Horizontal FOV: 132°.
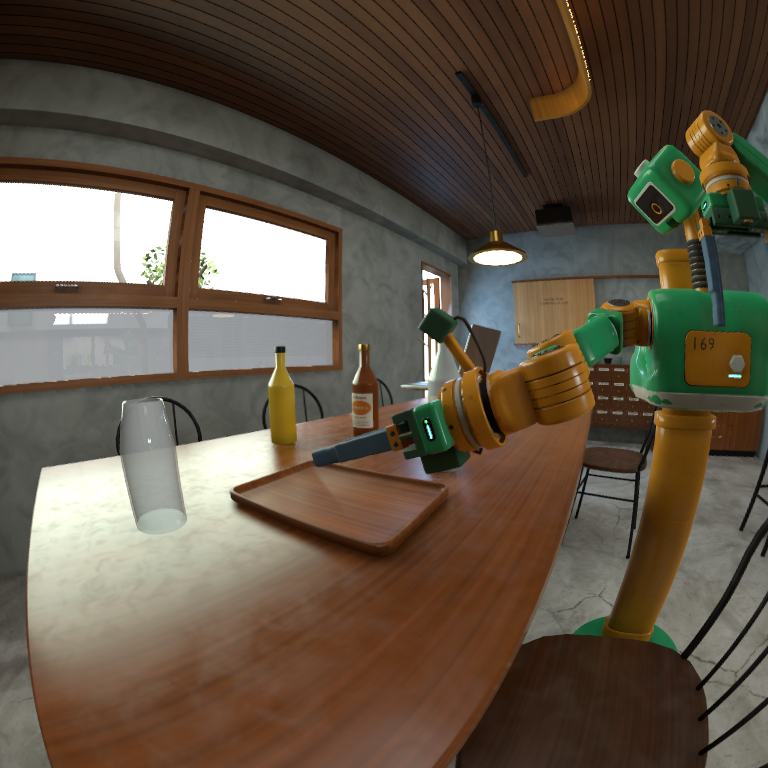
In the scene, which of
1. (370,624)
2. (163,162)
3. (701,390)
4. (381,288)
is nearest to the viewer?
(370,624)

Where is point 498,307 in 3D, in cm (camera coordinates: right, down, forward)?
(143.5, -95.9, 395.1)

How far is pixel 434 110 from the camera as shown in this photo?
5.232 feet

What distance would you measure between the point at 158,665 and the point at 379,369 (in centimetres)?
281.8

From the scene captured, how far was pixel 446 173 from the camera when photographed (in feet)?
7.933

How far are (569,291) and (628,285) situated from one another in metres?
0.733

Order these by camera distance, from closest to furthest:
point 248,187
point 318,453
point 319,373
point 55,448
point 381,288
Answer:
point 318,453 < point 55,448 < point 248,187 < point 319,373 < point 381,288

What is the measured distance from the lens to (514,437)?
2.879 ft

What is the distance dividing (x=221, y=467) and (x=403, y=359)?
105.86 inches

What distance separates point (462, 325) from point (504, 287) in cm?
75.4

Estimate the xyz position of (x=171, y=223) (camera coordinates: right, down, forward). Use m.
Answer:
(-1.163, -0.878, 1.426)

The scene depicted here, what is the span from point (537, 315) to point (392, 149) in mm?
2516

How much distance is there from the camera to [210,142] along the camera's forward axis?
1.361m

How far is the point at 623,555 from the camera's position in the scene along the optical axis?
1.198 meters

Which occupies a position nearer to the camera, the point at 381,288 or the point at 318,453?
the point at 318,453

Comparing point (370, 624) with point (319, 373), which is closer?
point (370, 624)

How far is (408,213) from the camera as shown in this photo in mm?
2977

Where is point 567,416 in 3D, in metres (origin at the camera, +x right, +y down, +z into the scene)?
(0.132, 0.023, 0.215)

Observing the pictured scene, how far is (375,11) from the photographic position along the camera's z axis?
814 millimetres

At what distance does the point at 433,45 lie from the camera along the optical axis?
3.392 ft

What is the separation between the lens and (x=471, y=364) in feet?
0.881

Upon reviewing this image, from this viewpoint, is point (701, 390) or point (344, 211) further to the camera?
point (344, 211)

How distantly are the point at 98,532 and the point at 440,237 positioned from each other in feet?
12.643
